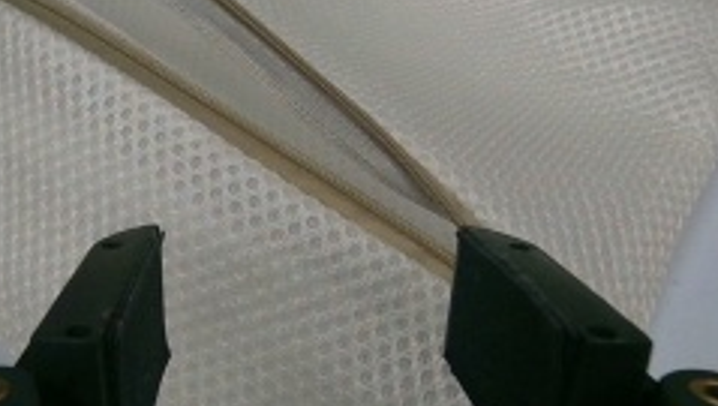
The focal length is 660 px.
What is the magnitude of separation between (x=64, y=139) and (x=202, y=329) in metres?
0.061

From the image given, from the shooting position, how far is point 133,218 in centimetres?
14.2

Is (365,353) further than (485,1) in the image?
No

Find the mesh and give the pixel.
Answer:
(217, 193)

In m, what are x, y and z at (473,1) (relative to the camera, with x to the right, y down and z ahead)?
(0.035, -0.064, 0.225)

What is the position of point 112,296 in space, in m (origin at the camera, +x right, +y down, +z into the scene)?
(-0.030, 0.011, 0.075)

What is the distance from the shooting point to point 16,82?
0.515 feet

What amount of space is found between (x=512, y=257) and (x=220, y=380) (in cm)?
6.7

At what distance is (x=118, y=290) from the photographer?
0.077 m

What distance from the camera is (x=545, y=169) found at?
17.4 centimetres

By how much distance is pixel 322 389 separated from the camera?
0.427 ft

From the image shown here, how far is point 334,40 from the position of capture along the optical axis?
0.199m

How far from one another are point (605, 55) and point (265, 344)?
0.448ft

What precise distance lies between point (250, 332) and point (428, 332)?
37 millimetres

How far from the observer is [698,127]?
19.4 cm

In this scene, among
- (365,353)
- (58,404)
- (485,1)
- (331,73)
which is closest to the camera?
(58,404)

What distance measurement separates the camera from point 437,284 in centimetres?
13.0

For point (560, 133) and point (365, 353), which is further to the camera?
point (560, 133)
